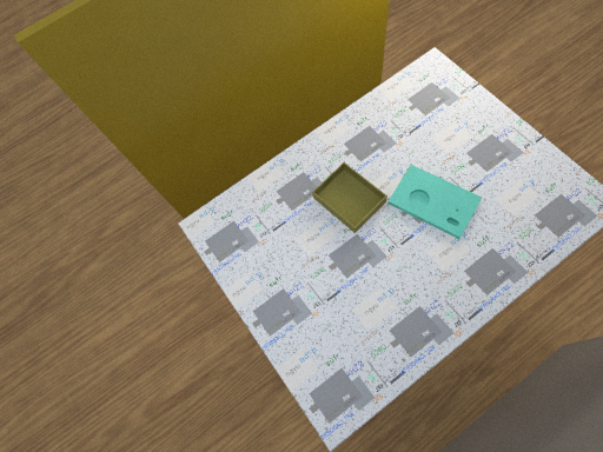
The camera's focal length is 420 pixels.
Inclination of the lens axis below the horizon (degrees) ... 67 degrees
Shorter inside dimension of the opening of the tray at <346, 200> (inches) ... 3.8 in
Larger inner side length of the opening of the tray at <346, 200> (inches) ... 4.8 in
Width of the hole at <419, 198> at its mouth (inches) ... 1.7 in
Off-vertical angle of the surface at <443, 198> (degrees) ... 90 degrees
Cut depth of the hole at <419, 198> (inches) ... 0.4 in
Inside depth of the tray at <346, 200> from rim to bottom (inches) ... 1.1 in
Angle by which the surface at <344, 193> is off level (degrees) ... 0 degrees
